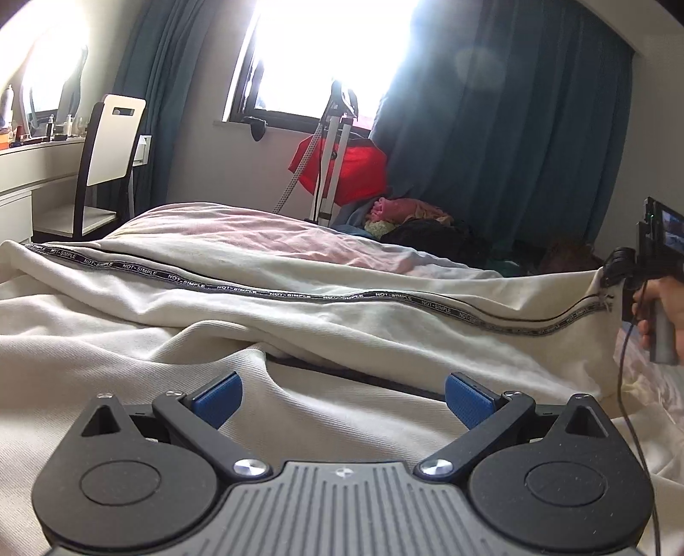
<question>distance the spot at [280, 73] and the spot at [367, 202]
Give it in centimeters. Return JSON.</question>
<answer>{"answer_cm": 91.4}</answer>
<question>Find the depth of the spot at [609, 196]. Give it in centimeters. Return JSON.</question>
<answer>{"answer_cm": 141.5}</answer>
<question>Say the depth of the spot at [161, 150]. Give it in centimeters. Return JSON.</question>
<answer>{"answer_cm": 138.1}</answer>
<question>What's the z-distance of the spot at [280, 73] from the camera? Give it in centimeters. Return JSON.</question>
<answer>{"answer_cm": 141.0}</answer>
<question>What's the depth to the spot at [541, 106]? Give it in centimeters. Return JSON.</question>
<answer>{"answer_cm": 125.5}</answer>
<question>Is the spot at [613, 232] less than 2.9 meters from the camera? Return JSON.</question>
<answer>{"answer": true}</answer>
